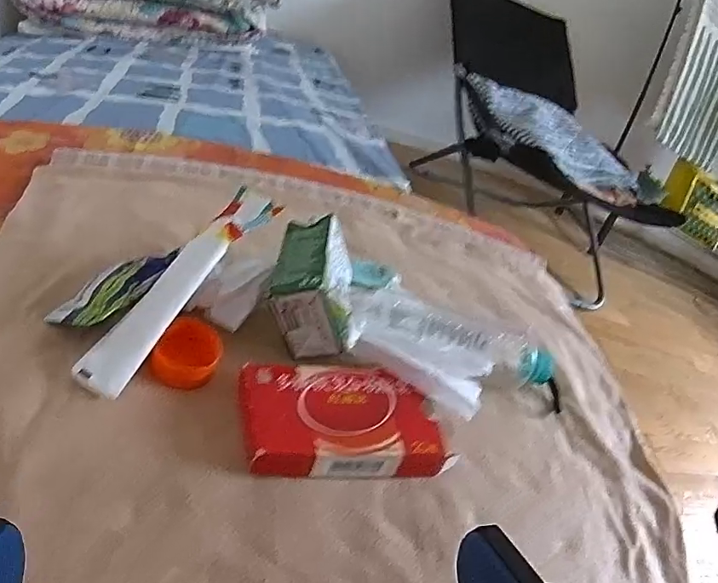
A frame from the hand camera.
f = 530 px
> Compute the depth of the spot at pixel 565,85 in camera coordinates. No need to be exact. Spell it out.
one hundred seventy-three centimetres
> Where along the depth axis is the spot at pixel 392,225, counting from the camera? No need to be exact. Spell it out.
sixty-three centimetres
> Tell me: the spot at pixel 25,385 or the spot at pixel 16,251, which is nearer the camera?
the spot at pixel 25,385
> Tell me which of the spot at pixel 521,317 and the spot at pixel 326,143 sits nearer to the lens.
the spot at pixel 521,317
> Distance between the spot at pixel 565,85 and the spot at pixel 326,143 please
No need to be exact. Spell it out.
one hundred twenty-eight centimetres
